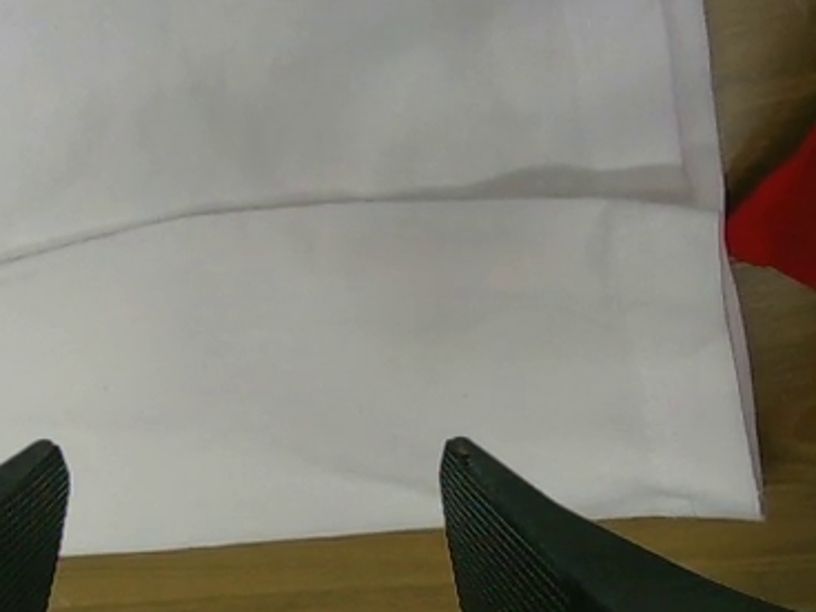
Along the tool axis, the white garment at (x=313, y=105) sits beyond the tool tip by 11 cm.
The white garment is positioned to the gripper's right.
